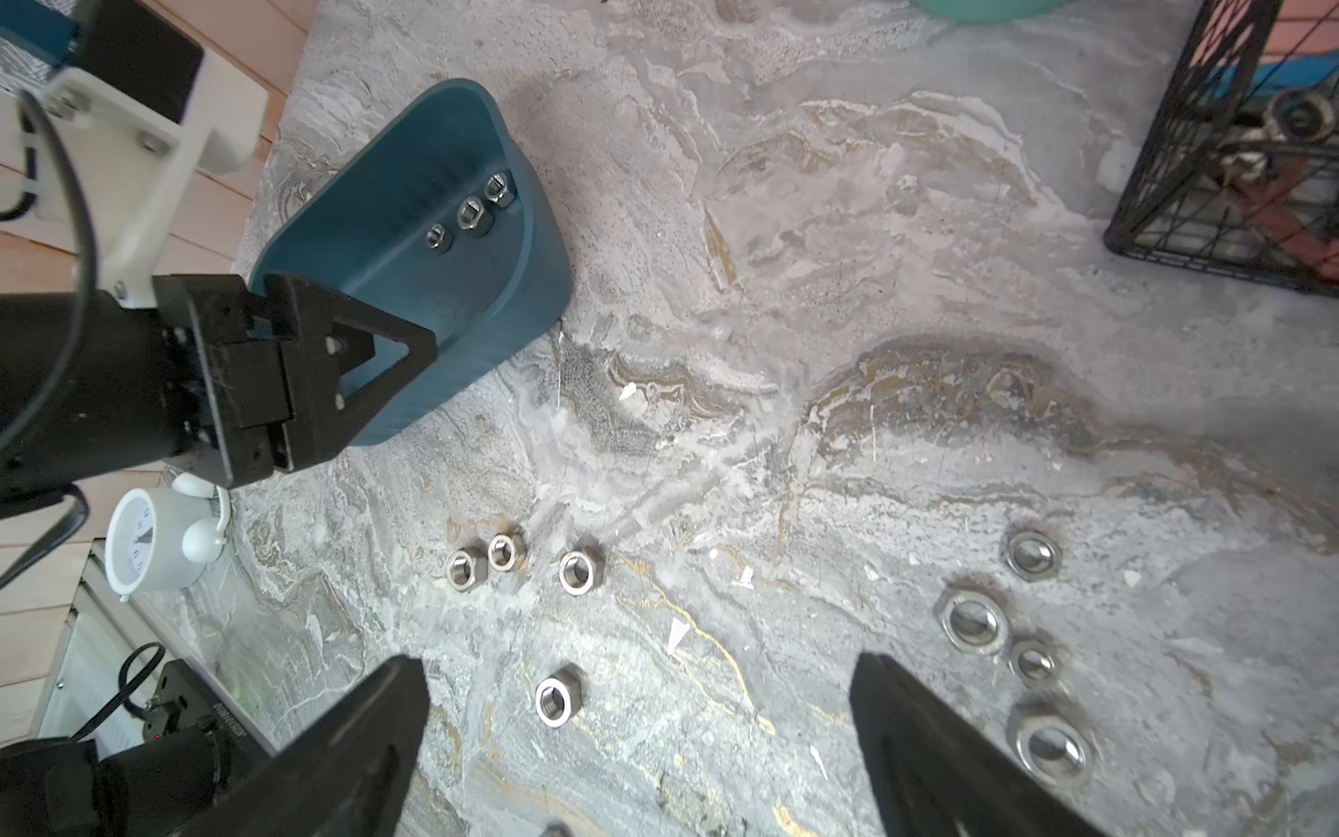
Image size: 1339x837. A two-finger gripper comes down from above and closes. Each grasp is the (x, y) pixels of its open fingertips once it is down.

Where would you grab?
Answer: [[577, 529], [593, 612]]

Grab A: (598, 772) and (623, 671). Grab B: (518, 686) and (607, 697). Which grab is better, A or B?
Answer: B

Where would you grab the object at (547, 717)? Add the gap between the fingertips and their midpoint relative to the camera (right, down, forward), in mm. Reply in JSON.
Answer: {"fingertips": [[544, 656], [580, 737]], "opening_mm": 46, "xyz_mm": [-48, 156, 277]}

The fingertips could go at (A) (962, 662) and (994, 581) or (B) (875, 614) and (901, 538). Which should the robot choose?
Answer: A

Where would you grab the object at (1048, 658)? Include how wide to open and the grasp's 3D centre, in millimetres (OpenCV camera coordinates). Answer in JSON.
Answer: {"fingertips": [[938, 658], [1037, 603]], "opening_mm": 46, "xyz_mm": [150, 89, 203]}

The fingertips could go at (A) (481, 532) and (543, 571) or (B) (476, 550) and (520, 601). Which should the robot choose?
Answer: A

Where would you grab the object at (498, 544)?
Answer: [[508, 513], [515, 592]]

